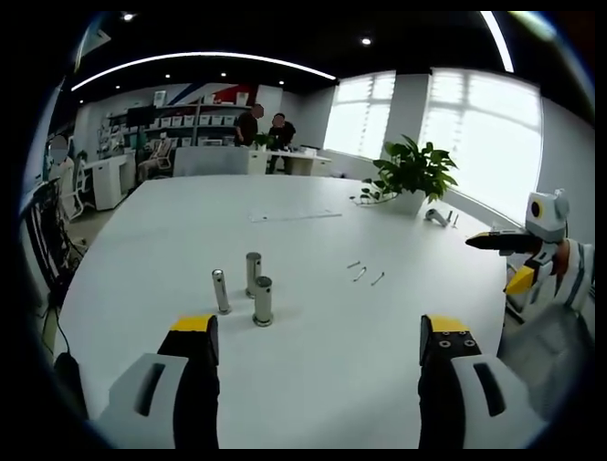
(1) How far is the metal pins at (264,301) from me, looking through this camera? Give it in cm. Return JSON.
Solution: {"result_cm": 19.4}
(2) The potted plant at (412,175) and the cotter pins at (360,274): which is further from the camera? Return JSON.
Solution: {"result": "potted plant"}
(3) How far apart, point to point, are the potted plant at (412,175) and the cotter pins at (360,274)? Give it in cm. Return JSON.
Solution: {"result_cm": 60.5}
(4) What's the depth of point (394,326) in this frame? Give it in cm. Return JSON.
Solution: {"result_cm": 23.9}
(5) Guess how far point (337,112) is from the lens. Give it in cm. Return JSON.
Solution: {"result_cm": 364.5}
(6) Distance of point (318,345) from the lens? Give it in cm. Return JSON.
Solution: {"result_cm": 19.9}
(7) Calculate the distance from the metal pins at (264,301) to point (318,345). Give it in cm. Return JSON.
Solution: {"result_cm": 8.3}
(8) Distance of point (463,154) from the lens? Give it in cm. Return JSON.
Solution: {"result_cm": 174.0}
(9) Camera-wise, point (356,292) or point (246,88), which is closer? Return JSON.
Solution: {"result": "point (356,292)"}
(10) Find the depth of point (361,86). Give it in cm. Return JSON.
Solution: {"result_cm": 295.5}
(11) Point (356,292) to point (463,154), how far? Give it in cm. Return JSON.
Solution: {"result_cm": 253.1}
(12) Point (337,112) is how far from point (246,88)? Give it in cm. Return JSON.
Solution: {"result_cm": 275.7}
